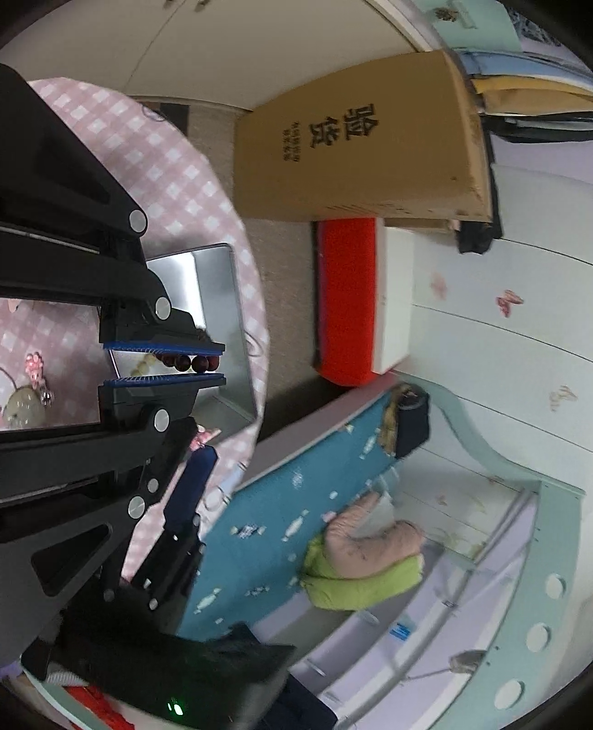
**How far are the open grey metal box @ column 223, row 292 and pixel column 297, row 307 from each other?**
44.8 in

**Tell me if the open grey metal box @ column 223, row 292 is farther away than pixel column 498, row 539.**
no

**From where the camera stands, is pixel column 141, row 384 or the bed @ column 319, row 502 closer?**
pixel column 141, row 384

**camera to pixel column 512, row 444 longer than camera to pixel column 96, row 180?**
yes

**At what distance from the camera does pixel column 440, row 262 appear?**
44.4 in

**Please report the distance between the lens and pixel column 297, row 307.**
51.5 in

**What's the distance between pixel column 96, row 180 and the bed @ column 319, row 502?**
49.3 in

